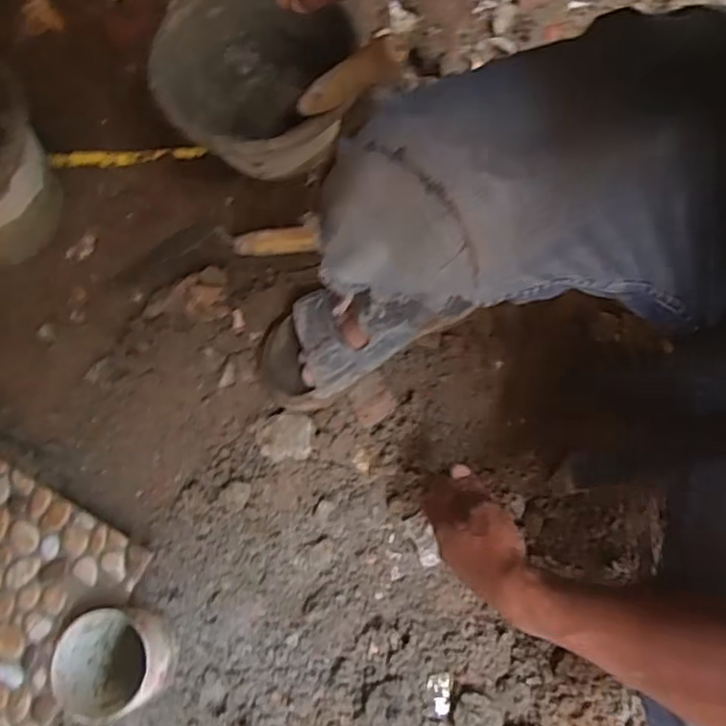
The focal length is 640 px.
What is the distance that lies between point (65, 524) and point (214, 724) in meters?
0.238

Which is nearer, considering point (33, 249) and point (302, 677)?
point (302, 677)

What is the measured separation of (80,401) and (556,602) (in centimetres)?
53.6

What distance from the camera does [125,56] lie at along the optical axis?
877 millimetres

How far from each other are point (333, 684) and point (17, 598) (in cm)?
31.4

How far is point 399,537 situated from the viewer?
656 millimetres

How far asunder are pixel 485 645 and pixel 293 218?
1.731 ft

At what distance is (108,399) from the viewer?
0.708m

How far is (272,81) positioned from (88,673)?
0.684 m

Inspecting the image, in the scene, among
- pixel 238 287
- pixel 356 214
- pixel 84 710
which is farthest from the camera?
pixel 238 287

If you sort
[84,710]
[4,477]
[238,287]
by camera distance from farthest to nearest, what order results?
1. [238,287]
2. [4,477]
3. [84,710]

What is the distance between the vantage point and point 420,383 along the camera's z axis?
2.288ft

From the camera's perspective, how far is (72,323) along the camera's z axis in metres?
0.742

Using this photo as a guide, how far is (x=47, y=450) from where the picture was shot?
69.1 cm

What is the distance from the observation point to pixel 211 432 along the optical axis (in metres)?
0.695

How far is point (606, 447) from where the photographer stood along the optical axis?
669 millimetres

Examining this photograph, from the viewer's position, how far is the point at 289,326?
2.255 ft

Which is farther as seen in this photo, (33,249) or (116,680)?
(33,249)

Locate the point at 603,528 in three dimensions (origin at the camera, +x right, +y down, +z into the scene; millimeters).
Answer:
(246, 169, 665)

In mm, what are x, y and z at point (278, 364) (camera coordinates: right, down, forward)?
(-88, 1, 667)

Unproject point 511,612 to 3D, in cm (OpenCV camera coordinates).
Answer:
(10.8, 18.2, 47.6)

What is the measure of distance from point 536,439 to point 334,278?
1.469 ft

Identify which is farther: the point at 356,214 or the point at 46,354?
the point at 46,354
